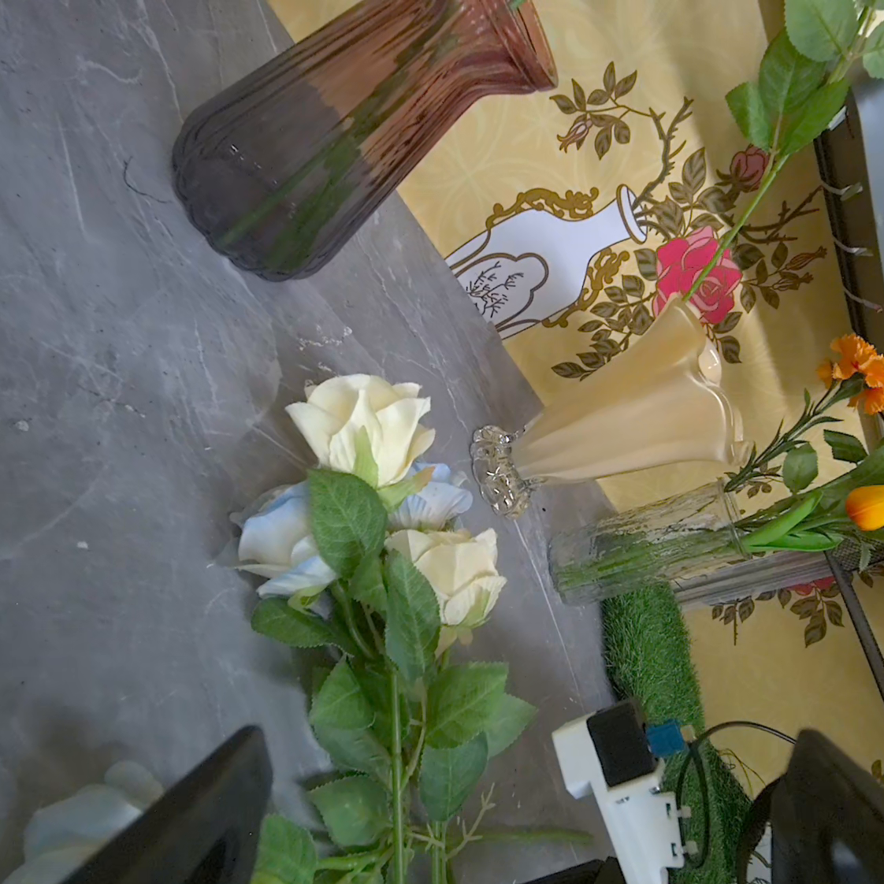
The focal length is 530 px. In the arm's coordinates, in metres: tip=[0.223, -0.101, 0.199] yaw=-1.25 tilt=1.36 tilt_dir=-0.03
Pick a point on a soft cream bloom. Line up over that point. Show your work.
Soft cream bloom: pixel (450, 556)
Where the gripper would land: (38, 835)
Gap right in the image ≈ 0.111 m
Gap up in the image ≈ 0.130 m
Image right, in the arm's axes = (cos(yaw), sin(yaw)) = (cos(-1.25), sin(-1.25)) = (0.315, -0.949)
Image up, in the arm's axes = (-sin(yaw), cos(yaw)) = (0.949, 0.315)
Move = gap right × image right + gap up × image up = 0.111 × (0.315, -0.949) + 0.130 × (0.949, 0.315) = (0.158, -0.064) m
Target = tip + move = (0.223, -0.101) + (0.158, -0.064) = (0.381, -0.165) m
Distance to move = √(0.158² + (-0.064)²) = 0.170 m
Already lined up (within 0.02 m)? 0.170 ≥ 0.02, so no
